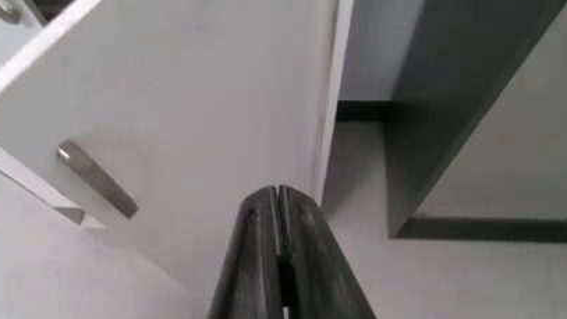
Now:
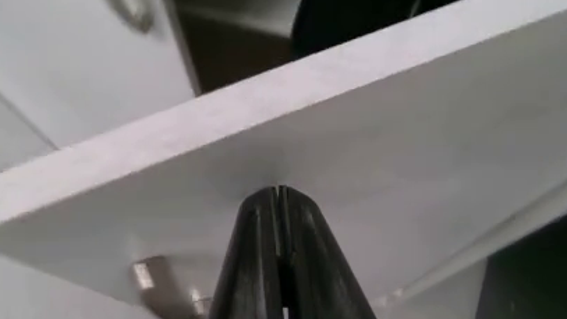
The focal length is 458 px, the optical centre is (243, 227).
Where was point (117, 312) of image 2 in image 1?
[88, 307]
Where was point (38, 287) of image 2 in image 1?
[12, 307]
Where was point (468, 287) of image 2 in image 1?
[375, 198]
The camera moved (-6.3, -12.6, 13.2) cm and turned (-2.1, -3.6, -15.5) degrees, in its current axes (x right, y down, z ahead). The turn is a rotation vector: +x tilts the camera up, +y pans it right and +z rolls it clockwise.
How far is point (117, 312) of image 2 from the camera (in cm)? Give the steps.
Match in image 1: (88, 307)
Lens distortion: small
Without the rotation = (88, 307) rotated by (2.1, 3.6, 15.5) degrees = (107, 249)
Shift in y = 249 - 312 = -63 px
Pixels from centre = 249 - 227 = 22 px
Depth = (focal length * move down - pixels from centre * move ahead) / shift = (458 * (-12.6) - 22 * 13.2) / (-63) = (-5770.8 - 290.4) / (-63) = -6061.2 / (-63) = 96.2 cm
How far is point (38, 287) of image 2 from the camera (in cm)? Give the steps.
Match in image 1: (12, 307)
Lens distortion: small
Without the rotation = (12, 307) rotated by (2.1, 3.6, 15.5) degrees = (37, 229)
Shift in y = 229 - 287 = -58 px
Pixels from centre = 229 - 227 = 2 px
Depth = (focal length * move down - pixels from centre * move ahead) / shift = (458 * (-12.6) - 2 * 13.2) / (-58) = (-5770.8 - 26.4) / (-58) = -5797.2 / (-58) = 100.0 cm
